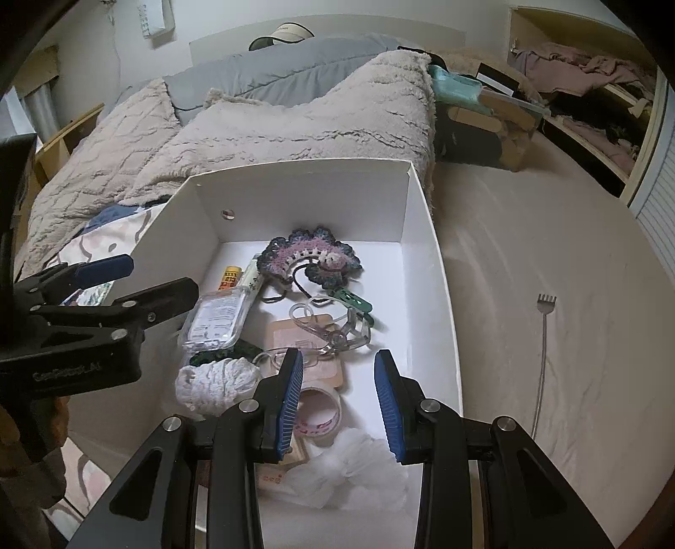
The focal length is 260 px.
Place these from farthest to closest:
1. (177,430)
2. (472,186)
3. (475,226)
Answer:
1. (472,186)
2. (475,226)
3. (177,430)

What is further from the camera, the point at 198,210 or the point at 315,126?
the point at 315,126

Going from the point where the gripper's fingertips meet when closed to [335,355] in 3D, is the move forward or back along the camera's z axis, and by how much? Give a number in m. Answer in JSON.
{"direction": "forward", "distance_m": 0.099}

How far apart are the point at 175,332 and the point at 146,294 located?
0.596 ft

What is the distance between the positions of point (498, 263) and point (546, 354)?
5.71 inches

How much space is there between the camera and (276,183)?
27.0 cm

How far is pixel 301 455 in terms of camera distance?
17.4 centimetres

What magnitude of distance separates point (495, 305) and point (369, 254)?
0.172 meters

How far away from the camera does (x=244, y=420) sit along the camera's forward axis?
0.227 feet

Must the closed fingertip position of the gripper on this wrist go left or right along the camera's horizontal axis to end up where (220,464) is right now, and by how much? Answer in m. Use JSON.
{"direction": "left", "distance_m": 0.032}

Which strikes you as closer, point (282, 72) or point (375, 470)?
point (375, 470)

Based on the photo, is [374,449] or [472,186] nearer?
[374,449]

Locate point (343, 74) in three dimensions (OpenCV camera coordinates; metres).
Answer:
(0.010, -0.604, 0.542)

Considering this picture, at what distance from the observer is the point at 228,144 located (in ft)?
1.276

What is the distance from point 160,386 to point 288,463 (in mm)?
163

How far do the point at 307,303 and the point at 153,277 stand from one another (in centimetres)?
16.8

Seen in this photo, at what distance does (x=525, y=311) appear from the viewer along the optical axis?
0.271 m

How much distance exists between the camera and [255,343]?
25.1cm

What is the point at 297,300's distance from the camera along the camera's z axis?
0.923 ft

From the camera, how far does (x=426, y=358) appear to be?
0.590 ft

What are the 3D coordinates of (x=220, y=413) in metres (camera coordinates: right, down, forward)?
(-0.097, 0.099, 0.179)

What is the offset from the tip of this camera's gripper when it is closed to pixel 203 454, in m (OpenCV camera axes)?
(-0.043, 0.013, -0.069)

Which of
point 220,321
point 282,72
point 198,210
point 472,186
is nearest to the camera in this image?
point 220,321

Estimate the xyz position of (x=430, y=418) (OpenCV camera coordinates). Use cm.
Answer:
(2.8, 3.9, 7.0)

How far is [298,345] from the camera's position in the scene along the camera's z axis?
0.230 meters

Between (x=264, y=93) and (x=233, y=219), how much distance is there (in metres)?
0.544

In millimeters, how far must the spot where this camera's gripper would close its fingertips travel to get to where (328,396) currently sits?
90
